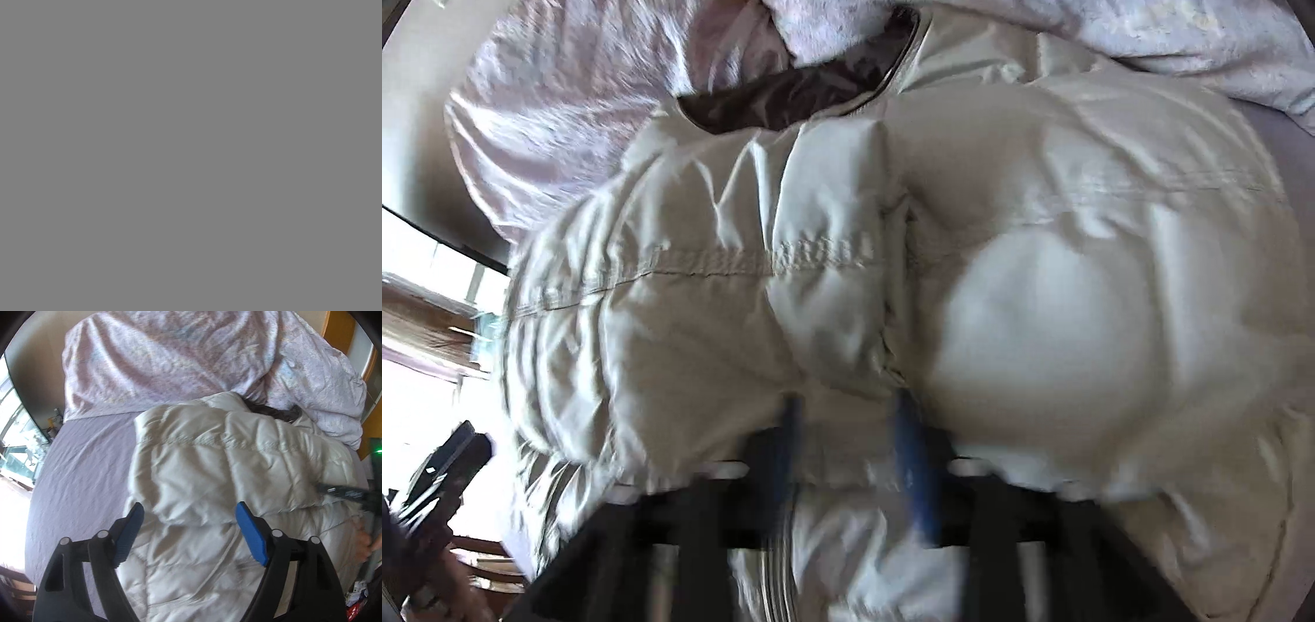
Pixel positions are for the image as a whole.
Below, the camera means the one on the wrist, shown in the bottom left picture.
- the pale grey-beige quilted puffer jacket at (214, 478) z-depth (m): 0.165
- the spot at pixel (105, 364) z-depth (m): 0.242
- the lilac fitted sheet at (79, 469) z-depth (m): 0.232
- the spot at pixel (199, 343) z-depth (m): 0.227
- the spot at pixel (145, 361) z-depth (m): 0.249
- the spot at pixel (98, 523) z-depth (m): 0.189
